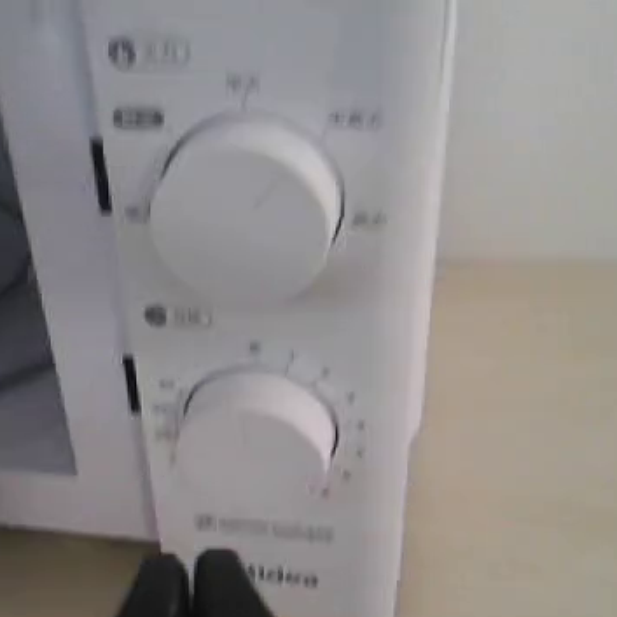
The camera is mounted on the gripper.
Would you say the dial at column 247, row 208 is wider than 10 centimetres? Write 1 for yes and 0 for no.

0

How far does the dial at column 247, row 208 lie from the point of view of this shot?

Depth: 19.9 centimetres.

